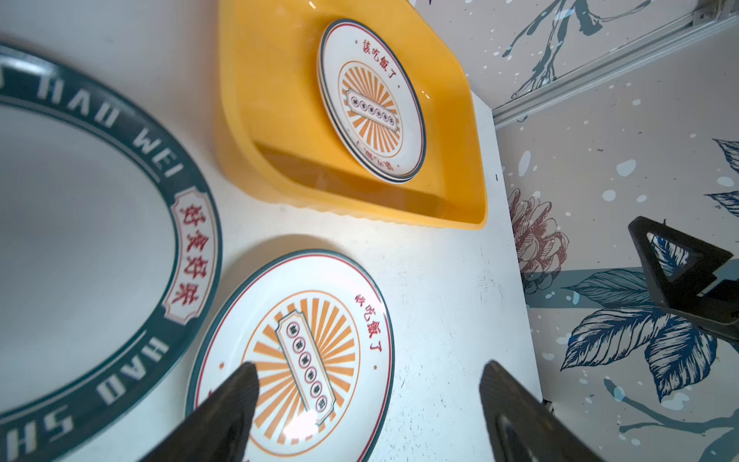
deeper object, the surface at <661, 139> vs the surface at <99, 246>	the surface at <661, 139>
the surface at <484, 31> or the surface at <84, 134> farther away	the surface at <484, 31>
Euclidean distance the surface at <99, 246> to the surface at <484, 31>	634 millimeters
